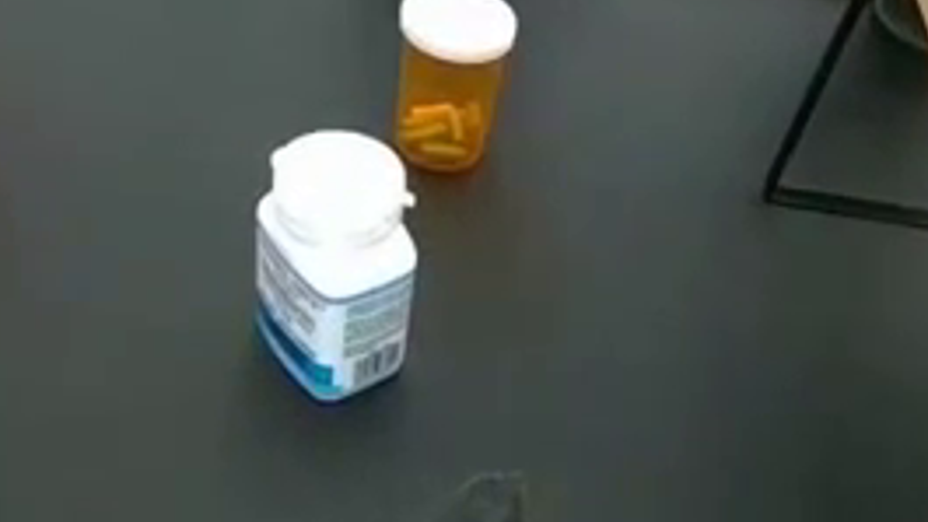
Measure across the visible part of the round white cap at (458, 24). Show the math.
Actual size ≈ 4.5 cm
Endpoints: (400, 24), (516, 24)
Apparent size = 516 - 400 = 116 px
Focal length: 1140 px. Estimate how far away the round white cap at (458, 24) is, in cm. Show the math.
Depth = focal length · actual size / apparent size = 1140 · 4.5 / 116 = 44.2 cm
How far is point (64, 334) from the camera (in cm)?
38.3
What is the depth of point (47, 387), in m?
0.368
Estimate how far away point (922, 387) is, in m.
0.464
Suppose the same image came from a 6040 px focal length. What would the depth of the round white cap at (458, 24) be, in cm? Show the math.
Depth = focal length · actual size / apparent size = 6040 · 4.5 / 116 = 234.3 cm
